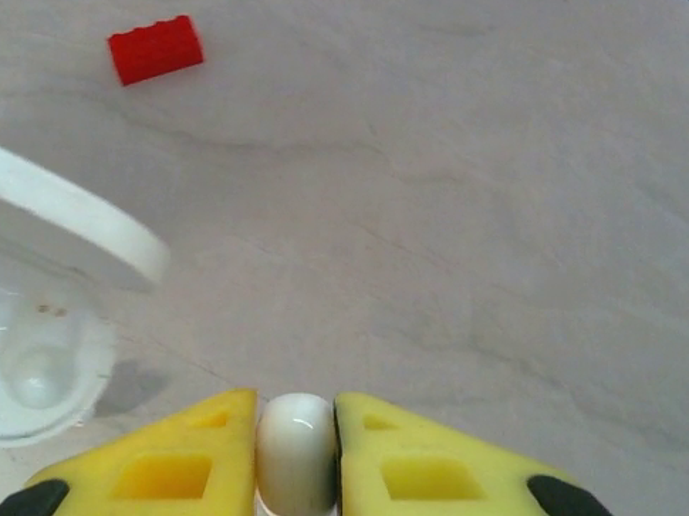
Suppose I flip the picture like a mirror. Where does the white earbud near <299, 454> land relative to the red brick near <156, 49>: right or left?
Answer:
left
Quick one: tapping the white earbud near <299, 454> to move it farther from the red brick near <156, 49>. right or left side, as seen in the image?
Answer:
left
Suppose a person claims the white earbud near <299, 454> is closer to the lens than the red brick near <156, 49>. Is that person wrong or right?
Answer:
right
